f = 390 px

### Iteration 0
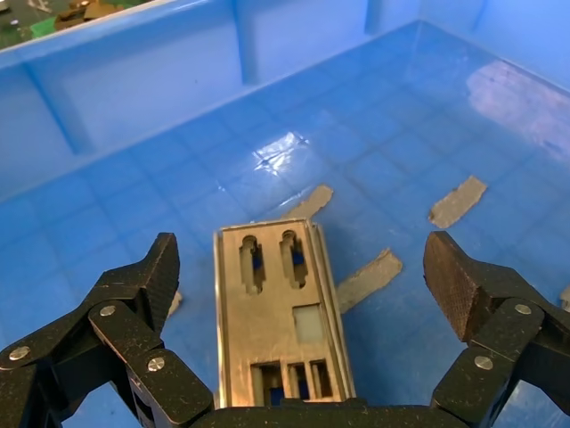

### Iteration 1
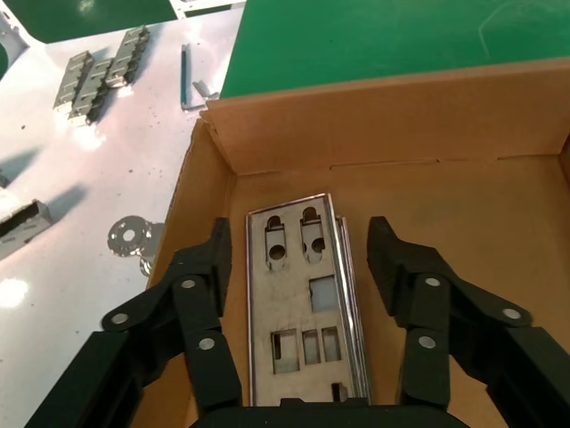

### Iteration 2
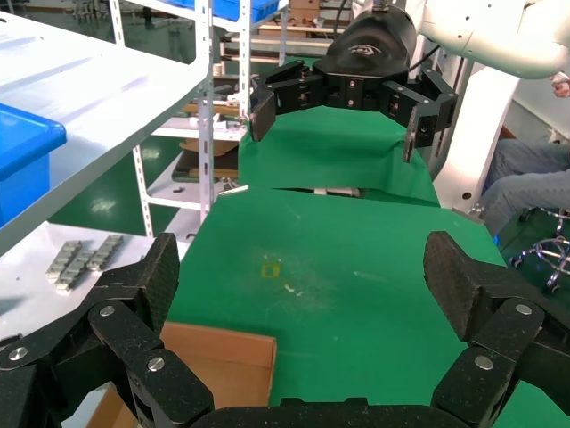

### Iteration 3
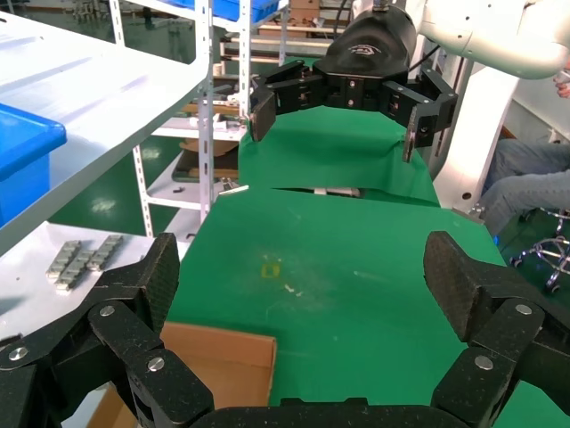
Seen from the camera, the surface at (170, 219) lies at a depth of 222.7 centimetres.
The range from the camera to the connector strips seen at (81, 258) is 83.6 centimetres.
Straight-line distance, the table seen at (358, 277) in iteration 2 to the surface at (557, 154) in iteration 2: 179.4 centimetres.
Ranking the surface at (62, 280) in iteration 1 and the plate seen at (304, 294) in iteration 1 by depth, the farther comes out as the surface at (62, 280) in iteration 1.
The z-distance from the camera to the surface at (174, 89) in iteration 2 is 64.9 centimetres.
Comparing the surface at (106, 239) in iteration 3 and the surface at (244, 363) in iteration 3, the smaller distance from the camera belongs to the surface at (244, 363) in iteration 3.
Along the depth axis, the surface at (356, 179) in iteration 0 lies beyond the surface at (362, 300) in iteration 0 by 5.1 centimetres.
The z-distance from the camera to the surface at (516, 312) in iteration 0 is 10.7 centimetres.
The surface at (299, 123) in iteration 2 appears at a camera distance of 140.4 centimetres.
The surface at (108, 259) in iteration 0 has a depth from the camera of 21.6 centimetres.
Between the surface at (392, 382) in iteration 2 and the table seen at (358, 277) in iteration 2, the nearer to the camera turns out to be the surface at (392, 382) in iteration 2.
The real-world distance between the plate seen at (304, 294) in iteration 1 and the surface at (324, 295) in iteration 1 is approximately 1.0 centimetres.
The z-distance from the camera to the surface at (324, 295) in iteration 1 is 18.2 centimetres.
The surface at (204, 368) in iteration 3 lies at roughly 52.2 centimetres from the camera.
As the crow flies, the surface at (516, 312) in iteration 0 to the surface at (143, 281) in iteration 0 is 11.0 centimetres.
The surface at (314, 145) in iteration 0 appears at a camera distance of 27.1 centimetres.
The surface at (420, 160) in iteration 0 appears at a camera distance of 26.1 centimetres.
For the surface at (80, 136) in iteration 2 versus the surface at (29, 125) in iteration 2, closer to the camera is the surface at (29, 125) in iteration 2.
